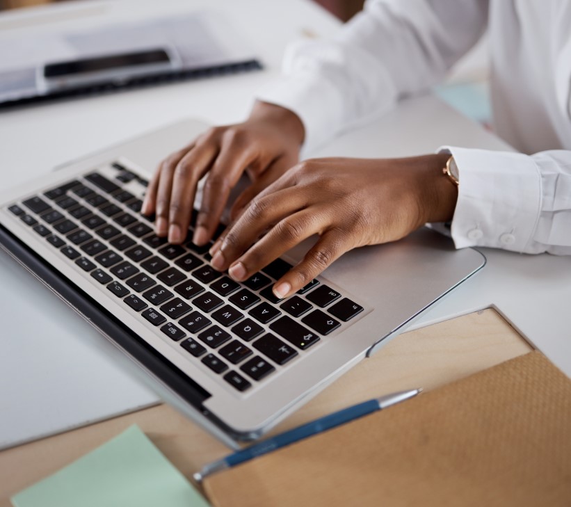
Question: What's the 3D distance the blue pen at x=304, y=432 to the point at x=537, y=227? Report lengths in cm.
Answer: 24.5

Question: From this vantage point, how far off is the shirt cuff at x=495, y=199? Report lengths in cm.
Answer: 67.9

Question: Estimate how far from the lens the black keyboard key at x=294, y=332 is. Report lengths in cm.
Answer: 59.2

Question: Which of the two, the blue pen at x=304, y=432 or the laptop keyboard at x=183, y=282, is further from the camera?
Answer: laptop keyboard

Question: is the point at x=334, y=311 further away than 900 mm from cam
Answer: No.

